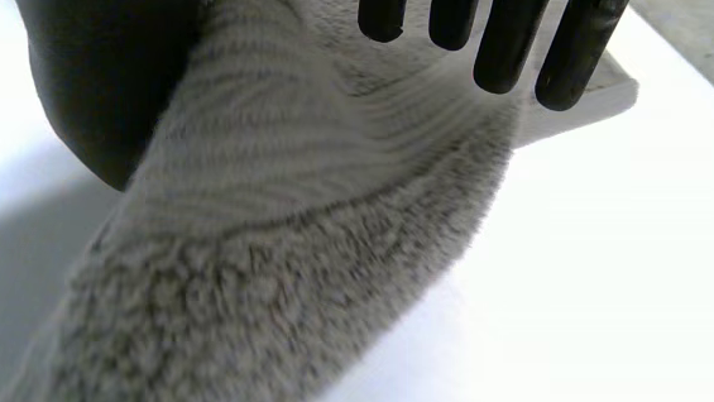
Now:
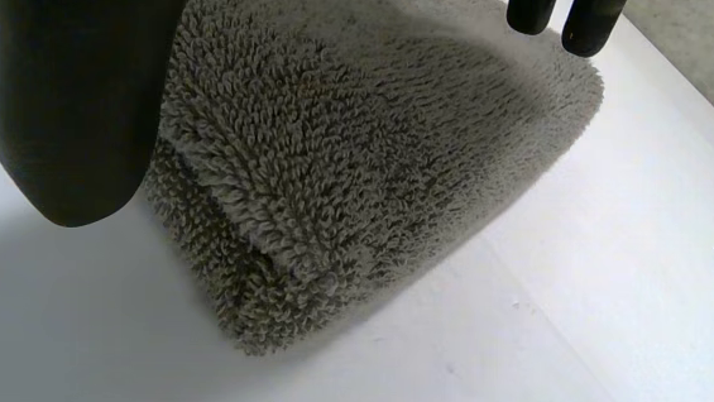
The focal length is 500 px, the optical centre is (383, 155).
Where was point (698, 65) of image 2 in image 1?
out of view
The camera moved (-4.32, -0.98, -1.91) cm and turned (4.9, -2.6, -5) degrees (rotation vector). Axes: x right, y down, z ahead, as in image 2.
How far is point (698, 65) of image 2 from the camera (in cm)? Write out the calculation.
Same point in image 1: out of view, so can't triangulate
Depth by eye ~ 59.3 cm
